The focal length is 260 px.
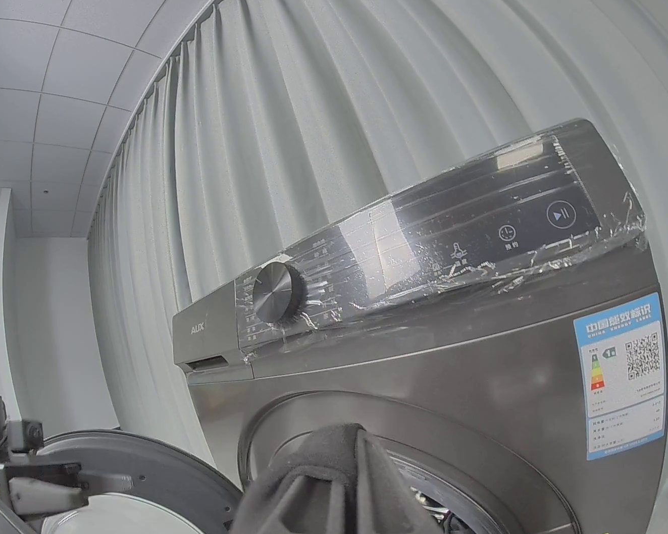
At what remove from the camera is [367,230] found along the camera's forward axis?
0.21 metres

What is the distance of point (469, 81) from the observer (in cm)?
54.0

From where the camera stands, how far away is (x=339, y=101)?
80.7cm

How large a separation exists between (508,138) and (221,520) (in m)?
0.89

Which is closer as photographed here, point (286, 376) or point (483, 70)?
point (286, 376)

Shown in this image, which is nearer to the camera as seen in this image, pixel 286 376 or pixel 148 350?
pixel 286 376

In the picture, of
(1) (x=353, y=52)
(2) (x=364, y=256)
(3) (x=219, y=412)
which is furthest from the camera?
(1) (x=353, y=52)

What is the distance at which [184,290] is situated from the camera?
1.16 meters

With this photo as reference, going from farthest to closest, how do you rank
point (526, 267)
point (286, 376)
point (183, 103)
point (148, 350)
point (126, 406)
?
point (126, 406), point (148, 350), point (183, 103), point (286, 376), point (526, 267)

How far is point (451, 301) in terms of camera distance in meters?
0.17

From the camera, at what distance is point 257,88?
926mm

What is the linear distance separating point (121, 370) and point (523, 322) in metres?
3.05

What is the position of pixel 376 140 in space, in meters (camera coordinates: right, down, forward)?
(0.125, -0.380, 0.746)

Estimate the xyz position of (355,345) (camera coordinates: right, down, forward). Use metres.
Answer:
(0.017, 0.065, 0.209)

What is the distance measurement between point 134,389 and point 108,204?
202.1 cm

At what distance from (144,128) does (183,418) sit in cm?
216.7

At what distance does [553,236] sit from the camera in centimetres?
13.1

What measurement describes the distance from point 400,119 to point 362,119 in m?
0.18

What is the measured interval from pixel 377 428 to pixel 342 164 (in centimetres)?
69.5

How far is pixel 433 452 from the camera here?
0.596 feet

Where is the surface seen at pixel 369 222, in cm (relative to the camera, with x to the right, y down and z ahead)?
(2.9, -3.7, 21.3)

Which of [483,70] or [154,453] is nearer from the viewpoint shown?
[154,453]

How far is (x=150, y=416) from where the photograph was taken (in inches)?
63.13
